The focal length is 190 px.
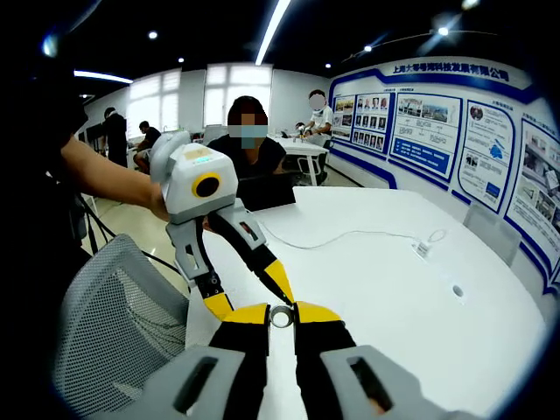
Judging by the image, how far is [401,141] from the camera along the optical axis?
2141 mm

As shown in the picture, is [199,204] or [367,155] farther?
[367,155]

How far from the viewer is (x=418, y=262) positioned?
391 mm

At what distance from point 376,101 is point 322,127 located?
1.255m

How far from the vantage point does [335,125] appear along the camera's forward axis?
3.923 meters

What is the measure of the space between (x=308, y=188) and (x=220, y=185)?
666mm

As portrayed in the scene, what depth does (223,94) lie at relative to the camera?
3523 mm

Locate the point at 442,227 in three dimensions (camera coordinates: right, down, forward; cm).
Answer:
(69.0, 4.7, 57.9)

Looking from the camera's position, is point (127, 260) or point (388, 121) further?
point (388, 121)

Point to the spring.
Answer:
(281,316)

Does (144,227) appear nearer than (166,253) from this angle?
No

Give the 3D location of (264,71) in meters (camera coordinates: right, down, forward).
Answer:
(-0.446, -3.514, 3.419)

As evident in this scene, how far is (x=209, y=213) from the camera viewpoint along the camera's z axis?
189mm

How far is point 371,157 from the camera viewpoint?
2893 millimetres

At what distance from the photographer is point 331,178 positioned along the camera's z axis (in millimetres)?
3784

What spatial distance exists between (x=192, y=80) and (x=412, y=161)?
4.832 metres

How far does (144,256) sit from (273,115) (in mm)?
4535

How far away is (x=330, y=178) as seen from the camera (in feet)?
12.412
